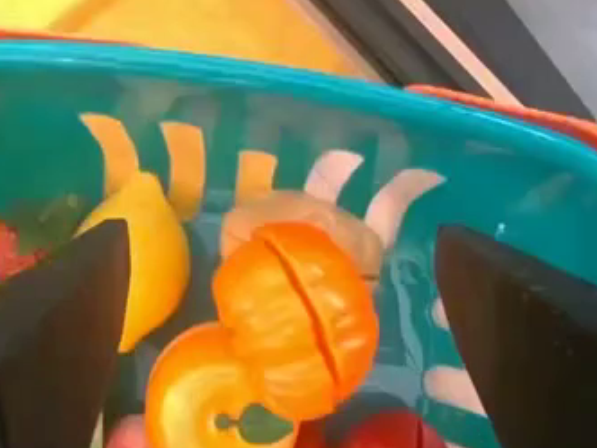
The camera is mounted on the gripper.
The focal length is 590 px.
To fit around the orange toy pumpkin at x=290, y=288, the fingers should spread 42 mm.
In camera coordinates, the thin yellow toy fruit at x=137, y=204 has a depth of 203 mm.
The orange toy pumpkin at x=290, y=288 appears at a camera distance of 157 mm.
